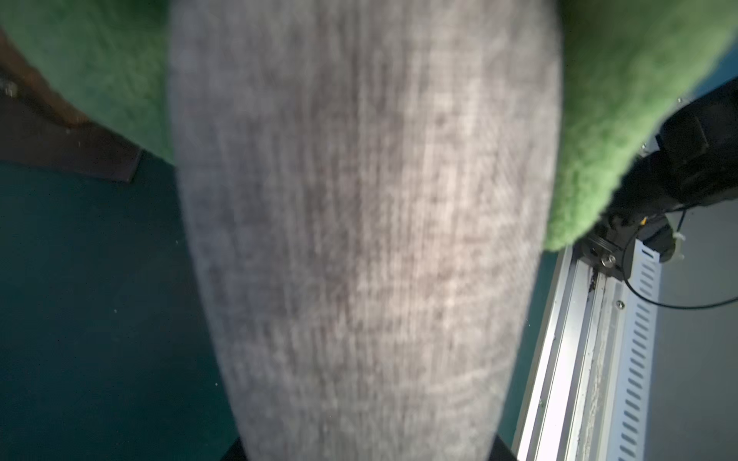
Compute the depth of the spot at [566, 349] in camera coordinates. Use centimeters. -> 27.8 cm, roughly.
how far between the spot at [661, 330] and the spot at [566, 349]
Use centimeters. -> Approximately 13.7 cm.
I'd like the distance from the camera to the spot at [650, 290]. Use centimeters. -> Maybe 31.8 cm.
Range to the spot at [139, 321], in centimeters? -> It's about 21.6 cm away.
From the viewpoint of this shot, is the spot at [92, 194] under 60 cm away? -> yes
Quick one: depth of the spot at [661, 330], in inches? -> Depth: 12.0 in.
